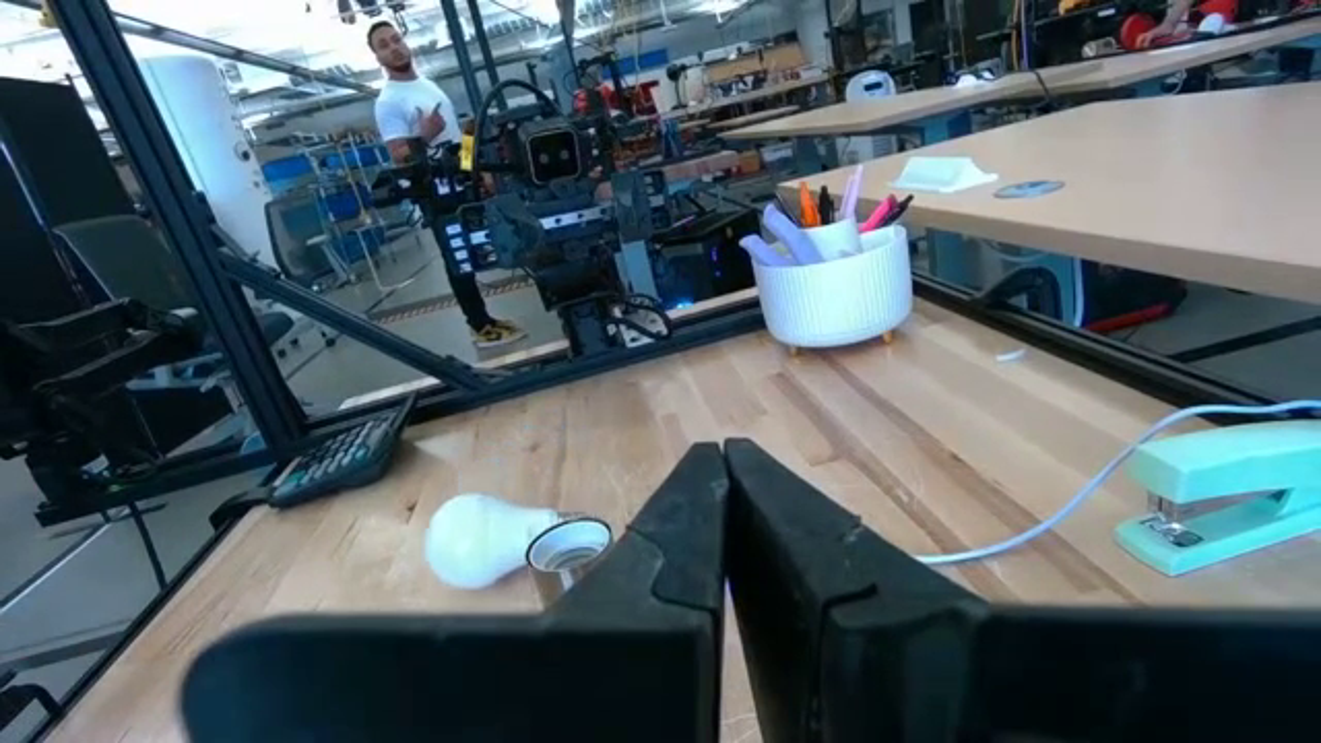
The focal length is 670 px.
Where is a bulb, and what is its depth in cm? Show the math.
Position in the image: (484, 529)
Endpoints: (479, 588), (499, 501)
Size in the image = √((499 - 479)² + (588 - 501)²) = 89 px
Physical size ≈ 5.5 cm
Distance from the camera = focal length × physical size / size in the image = 670 × 5.5 / 89 = 41.4 cm
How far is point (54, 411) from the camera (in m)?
0.72
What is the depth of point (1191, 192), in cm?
62.0
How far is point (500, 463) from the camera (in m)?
0.60
